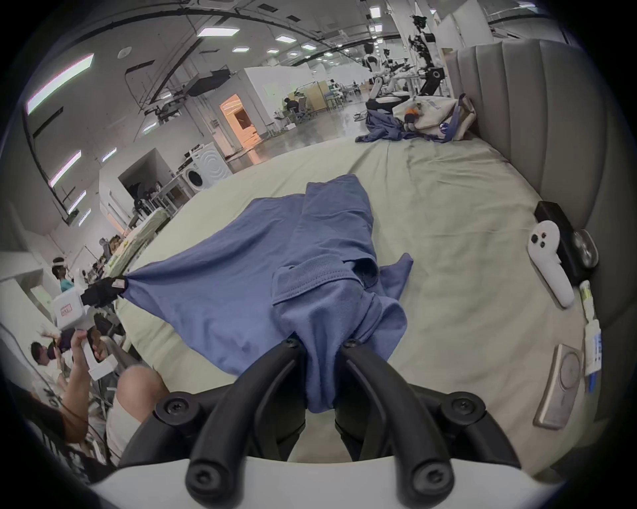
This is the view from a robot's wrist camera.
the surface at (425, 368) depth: 16 centimetres
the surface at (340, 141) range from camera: 82 centimetres
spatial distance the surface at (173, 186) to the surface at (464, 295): 447 centimetres
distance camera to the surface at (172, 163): 501 centimetres
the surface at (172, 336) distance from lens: 33 centimetres
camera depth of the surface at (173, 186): 297 centimetres
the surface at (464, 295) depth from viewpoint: 19 centimetres
